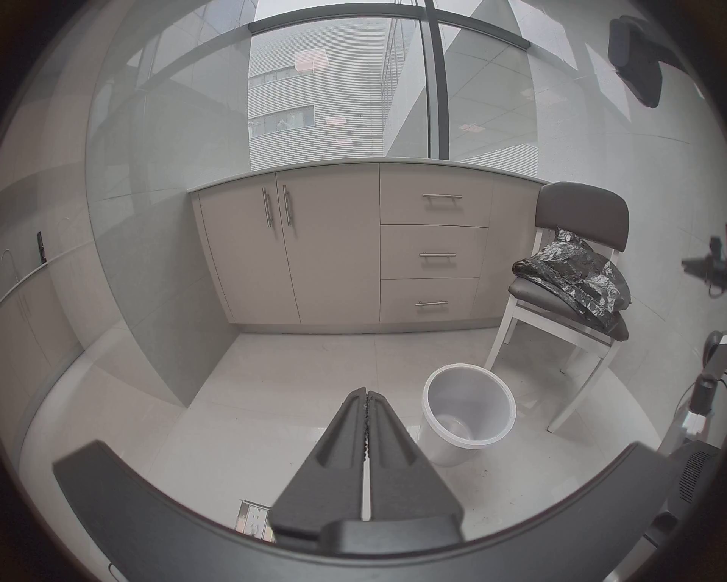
Q1. Need depth of the surface at (421,140) from the camera. Round it.
A1. The camera is 97 cm from the surface at (421,140).

Q2. Need depth of the surface at (386,308) from the camera. Round it.
A2. The camera is 87 cm from the surface at (386,308).

Q3. Need depth of the surface at (370,150) from the camera. Round it.
A3. The camera is 101 cm from the surface at (370,150).

Q4. Need depth of the surface at (406,416) from the camera. Round it.
A4. The camera is 60 cm from the surface at (406,416).

